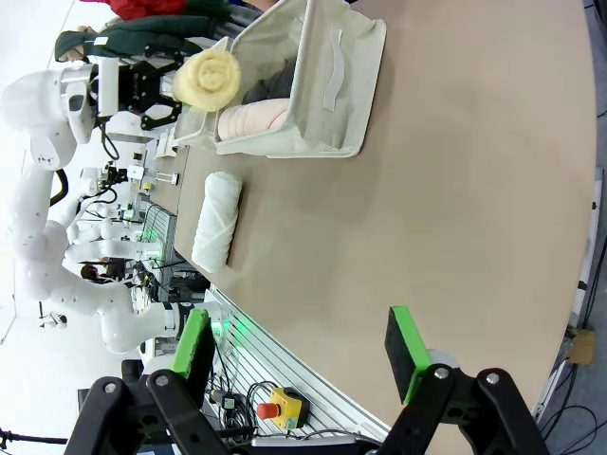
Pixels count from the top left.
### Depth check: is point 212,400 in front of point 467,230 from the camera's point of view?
no

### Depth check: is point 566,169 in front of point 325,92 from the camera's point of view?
yes

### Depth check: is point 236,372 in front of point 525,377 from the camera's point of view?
no

